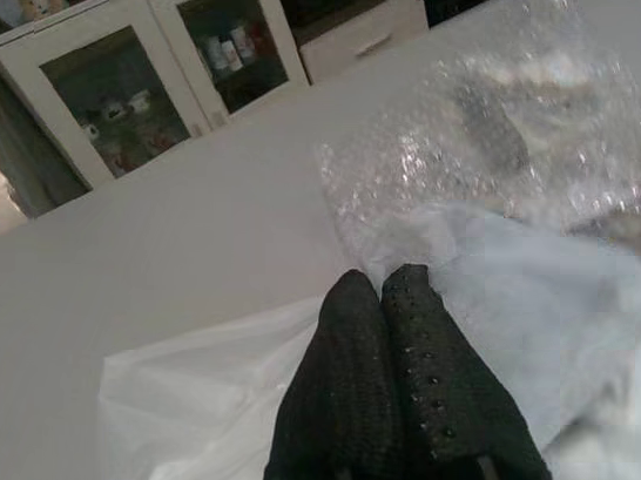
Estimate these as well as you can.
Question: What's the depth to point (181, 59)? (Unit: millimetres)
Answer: 1139 mm

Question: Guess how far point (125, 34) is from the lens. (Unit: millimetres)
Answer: 1063 mm

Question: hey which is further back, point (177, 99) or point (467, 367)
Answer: point (177, 99)

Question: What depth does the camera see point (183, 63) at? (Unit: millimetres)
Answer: 1146 mm

